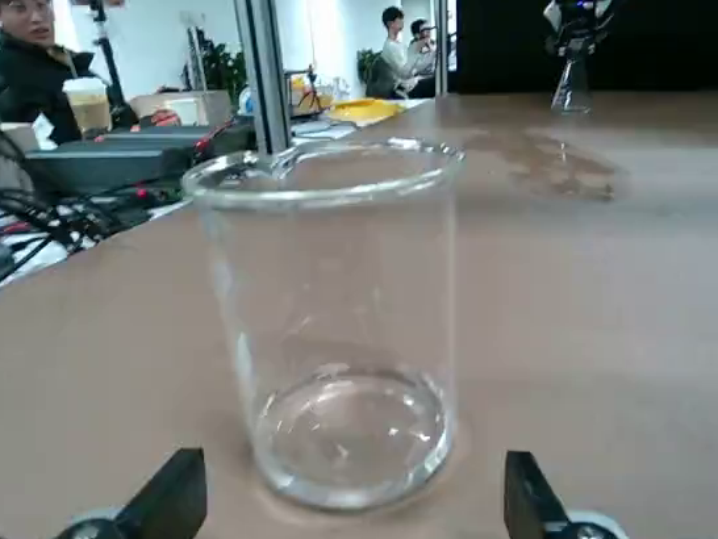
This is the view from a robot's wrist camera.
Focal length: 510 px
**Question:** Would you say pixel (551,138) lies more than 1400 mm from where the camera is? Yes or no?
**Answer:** No

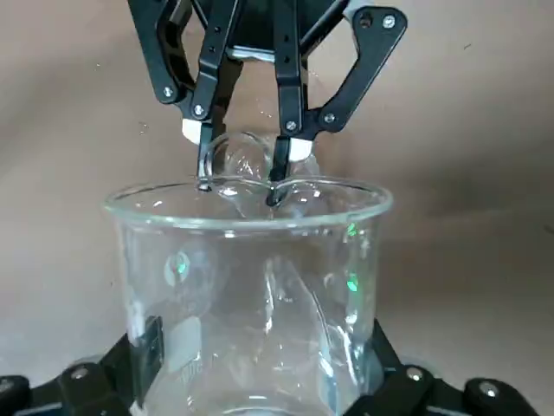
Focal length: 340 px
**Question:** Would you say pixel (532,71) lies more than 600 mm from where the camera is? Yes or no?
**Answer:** No

